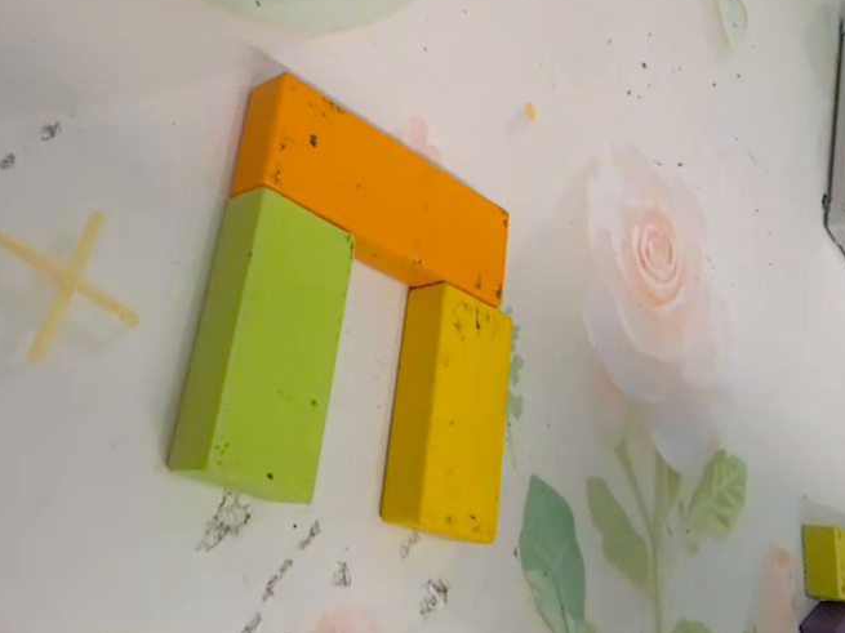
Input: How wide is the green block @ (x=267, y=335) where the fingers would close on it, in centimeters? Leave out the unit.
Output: 3.2
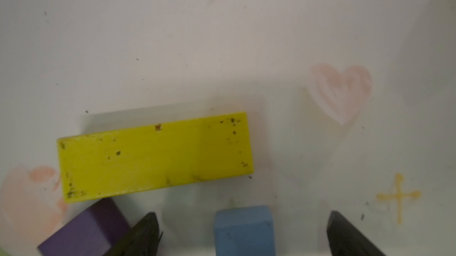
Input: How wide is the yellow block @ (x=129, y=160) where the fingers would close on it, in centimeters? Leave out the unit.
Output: 2.8
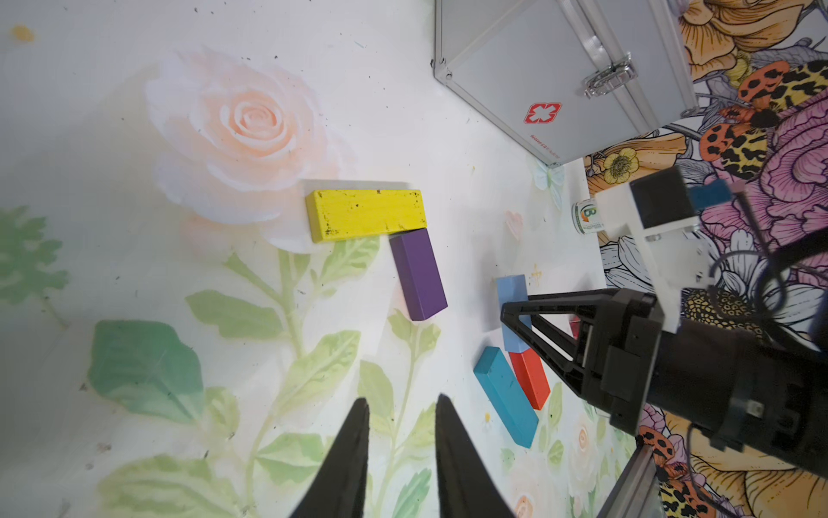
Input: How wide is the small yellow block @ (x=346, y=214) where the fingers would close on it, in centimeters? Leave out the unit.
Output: 2.9
